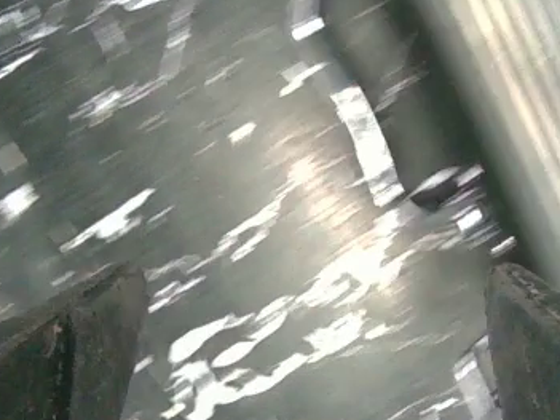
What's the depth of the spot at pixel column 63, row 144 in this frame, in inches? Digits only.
12.3

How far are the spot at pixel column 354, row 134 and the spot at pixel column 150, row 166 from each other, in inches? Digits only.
3.6

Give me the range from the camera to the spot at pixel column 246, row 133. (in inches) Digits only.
11.5

